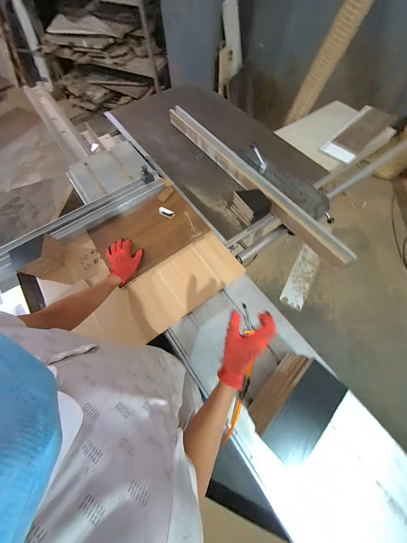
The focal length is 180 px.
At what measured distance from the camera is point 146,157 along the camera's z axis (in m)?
0.97

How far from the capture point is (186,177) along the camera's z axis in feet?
3.18

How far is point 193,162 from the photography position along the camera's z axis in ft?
3.18

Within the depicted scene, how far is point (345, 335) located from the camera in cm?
150.4

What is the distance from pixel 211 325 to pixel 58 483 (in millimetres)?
517

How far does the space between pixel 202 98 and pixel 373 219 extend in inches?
74.67

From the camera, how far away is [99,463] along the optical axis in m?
0.15

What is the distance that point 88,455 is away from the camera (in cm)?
15.4

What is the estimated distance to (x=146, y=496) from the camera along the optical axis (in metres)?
0.15

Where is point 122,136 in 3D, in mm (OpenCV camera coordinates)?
(-546, -909, 1186)

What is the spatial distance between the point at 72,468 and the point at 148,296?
1.748 ft

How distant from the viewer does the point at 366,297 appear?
157.3 cm

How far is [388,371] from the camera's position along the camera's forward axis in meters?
1.24

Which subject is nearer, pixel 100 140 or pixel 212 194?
pixel 212 194

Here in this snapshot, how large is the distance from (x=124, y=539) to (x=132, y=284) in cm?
60.3

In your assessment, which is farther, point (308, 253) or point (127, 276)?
point (308, 253)

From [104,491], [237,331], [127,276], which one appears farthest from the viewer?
[127,276]

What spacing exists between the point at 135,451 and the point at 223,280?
0.55 metres

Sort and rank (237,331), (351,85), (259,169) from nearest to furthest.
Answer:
(237,331)
(259,169)
(351,85)

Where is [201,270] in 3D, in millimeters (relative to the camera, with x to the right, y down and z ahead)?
(-9, -2, 702)

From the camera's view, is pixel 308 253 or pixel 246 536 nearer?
pixel 246 536

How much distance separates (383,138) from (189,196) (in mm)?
1135

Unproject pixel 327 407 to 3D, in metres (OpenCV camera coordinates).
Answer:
(0.286, 0.312, 0.406)
